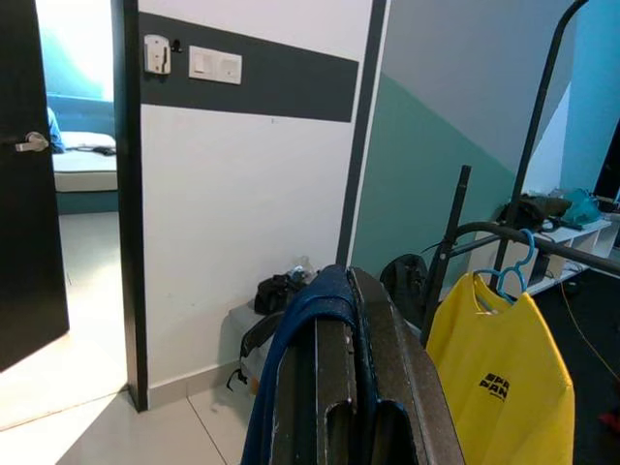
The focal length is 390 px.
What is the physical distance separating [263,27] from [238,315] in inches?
34.59

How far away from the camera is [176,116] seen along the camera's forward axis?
101.5cm

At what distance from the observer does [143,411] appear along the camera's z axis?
4.177 feet

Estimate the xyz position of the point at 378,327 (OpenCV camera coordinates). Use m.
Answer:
(0.013, 0.020, 0.076)

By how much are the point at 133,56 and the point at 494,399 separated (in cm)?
101.4

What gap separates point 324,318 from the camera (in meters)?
0.076

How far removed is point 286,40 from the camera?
1.112 m

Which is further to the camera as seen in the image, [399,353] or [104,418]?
[104,418]

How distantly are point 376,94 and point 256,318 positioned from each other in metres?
0.873

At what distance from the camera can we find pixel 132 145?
0.980 m

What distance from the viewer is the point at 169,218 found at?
109.9 cm

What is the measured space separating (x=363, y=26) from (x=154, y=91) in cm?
69.9

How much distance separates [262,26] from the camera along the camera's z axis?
3.474 feet

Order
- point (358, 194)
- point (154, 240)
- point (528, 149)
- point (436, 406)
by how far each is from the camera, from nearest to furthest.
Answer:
point (436, 406) < point (528, 149) < point (154, 240) < point (358, 194)

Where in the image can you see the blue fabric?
[329, 292]

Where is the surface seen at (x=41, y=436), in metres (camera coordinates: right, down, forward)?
(-0.802, 0.624, 1.158)

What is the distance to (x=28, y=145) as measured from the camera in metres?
1.241

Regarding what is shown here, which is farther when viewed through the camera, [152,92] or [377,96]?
[377,96]
